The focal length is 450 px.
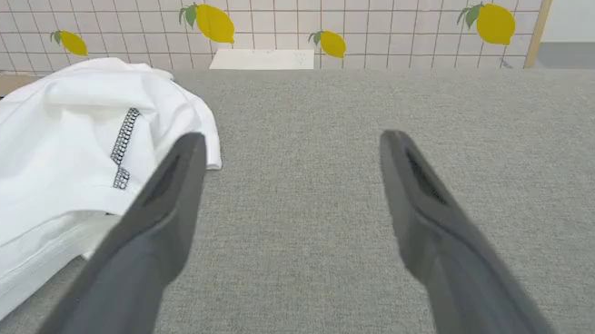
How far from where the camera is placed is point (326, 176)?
0.31m

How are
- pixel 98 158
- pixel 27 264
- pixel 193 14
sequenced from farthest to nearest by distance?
pixel 193 14 → pixel 98 158 → pixel 27 264

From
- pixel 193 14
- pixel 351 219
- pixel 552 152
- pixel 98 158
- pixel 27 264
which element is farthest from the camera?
pixel 193 14

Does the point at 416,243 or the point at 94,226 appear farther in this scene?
the point at 94,226

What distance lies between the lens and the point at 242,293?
0.25 m

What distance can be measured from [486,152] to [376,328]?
16.4 cm

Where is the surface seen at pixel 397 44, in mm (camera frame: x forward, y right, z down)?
(927, 211, -262)

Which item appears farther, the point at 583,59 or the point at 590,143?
the point at 583,59

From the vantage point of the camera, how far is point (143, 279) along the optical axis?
74mm

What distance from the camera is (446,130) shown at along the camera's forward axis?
35.2cm

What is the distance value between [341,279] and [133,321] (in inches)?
7.59

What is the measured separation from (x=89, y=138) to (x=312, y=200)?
0.476ft

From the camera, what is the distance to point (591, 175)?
1.005 feet

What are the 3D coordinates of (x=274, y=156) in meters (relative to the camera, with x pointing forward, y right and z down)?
(0.332, -0.017, -0.009)

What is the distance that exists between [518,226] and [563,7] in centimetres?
98.0

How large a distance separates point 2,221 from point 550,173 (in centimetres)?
33.8

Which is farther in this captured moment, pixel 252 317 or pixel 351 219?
pixel 351 219

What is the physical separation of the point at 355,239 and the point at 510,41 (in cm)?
81.8

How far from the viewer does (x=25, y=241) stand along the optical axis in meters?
0.23

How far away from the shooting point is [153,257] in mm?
78

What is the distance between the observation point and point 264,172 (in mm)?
318

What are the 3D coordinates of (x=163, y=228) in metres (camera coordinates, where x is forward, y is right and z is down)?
(0.081, -0.025, 0.011)

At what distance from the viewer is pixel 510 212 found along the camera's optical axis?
0.28m
